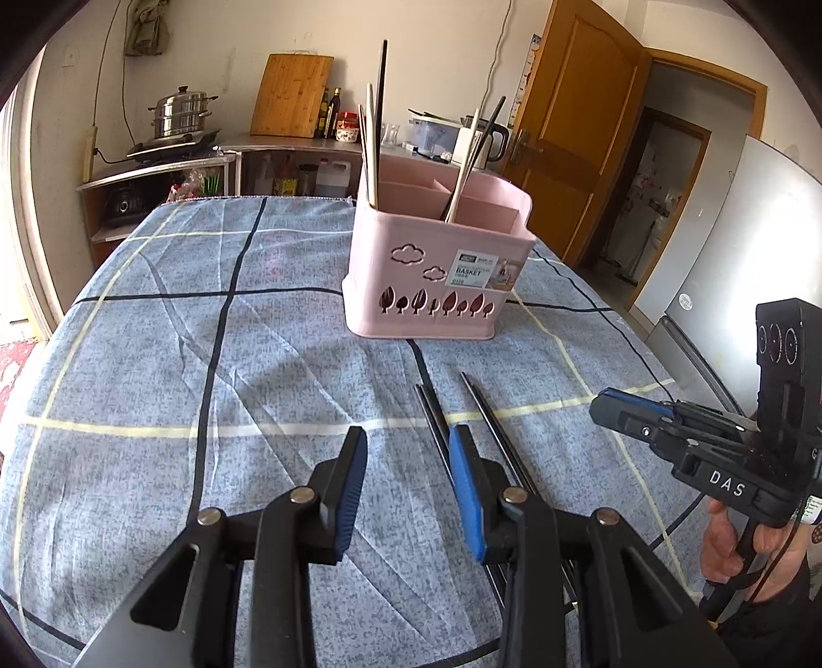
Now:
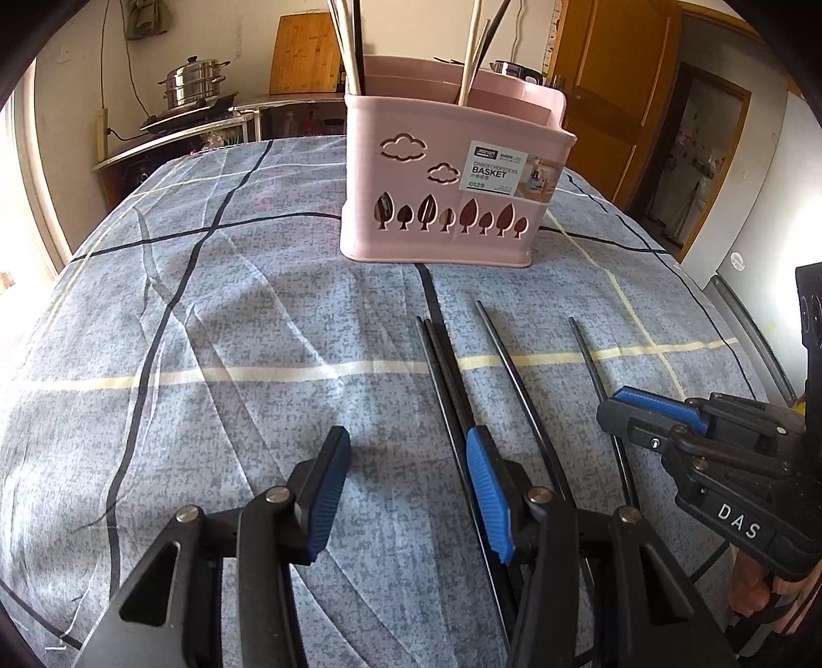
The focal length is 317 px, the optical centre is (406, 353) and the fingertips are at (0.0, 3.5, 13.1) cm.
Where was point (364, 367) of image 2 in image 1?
[382, 423]
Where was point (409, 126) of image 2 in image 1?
[414, 238]
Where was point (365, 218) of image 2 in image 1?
[371, 305]
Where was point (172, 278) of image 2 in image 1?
[205, 340]
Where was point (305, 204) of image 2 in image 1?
[311, 278]
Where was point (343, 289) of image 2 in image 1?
[358, 362]
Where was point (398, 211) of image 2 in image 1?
[398, 300]
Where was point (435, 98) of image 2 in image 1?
[434, 213]
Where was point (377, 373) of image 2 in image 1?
[391, 427]
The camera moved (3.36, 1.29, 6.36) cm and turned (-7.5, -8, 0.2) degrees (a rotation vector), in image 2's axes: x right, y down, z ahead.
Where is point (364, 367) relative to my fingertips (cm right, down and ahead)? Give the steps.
Same point in image 1: (382, 423)
Lens distortion: small
With the camera's turn undone = (382, 423) rotated by (7.5, 8, -0.2) degrees = (427, 380)
Disparity in x = 427 - 364 = 63 px
Pixels from centre = 427 - 406 = 21 px
Depth = (focal length * move right - pixels from centre * move ahead) / disparity = (317 * 3.36 - 21 * 6.36) / 63 = (1065.12 - 133.56) / 63 = 931.56 / 63 = 14.8 cm
Right of the camera = (x - centre x) * depth / focal length = (364 - 406) * 14.8 / 317 = -2.0 cm
Down from the camera = (y - centre y) * depth / focal length = (367 - 353) * 14.8 / 317 = 0.7 cm
From the fingertips = (right, down, depth) - fingertips = (-2.0, 0.7, 14.8) - (0.0, 3.5, 13.1) = (-2.0, -2.8, 1.7) cm
Between the fingers? no
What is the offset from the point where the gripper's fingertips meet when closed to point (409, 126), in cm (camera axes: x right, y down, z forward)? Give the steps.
Same point in image 1: (414, 238)
Lens distortion: too large to triangulate
Estimated depth: about 14.0 cm
Right of the camera: about 0.2 cm
Down from the camera: about -12.4 cm
From the fingertips = (right, down, depth) - fingertips = (0.2, -12.4, 14.0) - (0.0, 3.5, 13.1) = (0.2, -15.9, 0.9) cm
Between the fingers? no
